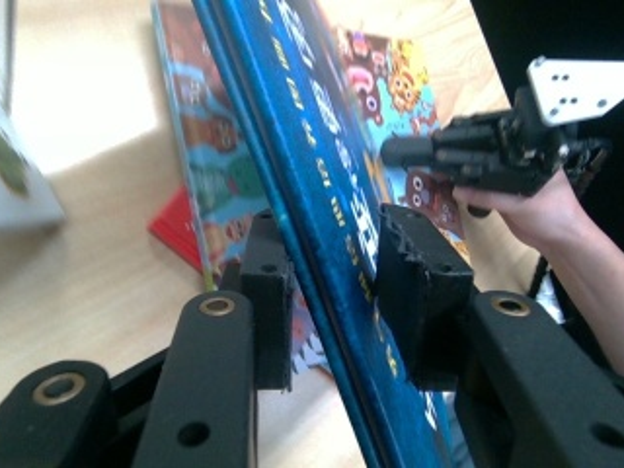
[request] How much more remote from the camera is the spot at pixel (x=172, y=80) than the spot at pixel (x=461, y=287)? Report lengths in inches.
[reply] 7.1 in.
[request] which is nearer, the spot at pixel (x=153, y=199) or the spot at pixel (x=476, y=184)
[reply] The spot at pixel (x=153, y=199).
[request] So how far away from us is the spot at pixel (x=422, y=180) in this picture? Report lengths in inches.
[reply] 15.5 in.
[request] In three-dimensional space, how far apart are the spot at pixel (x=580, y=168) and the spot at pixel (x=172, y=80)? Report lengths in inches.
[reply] 13.1 in.
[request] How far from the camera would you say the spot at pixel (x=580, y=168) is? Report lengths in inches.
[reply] 14.4 in.
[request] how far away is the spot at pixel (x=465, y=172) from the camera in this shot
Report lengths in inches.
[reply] 13.5 in.
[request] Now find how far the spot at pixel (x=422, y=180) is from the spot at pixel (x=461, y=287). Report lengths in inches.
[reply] 12.9 in.
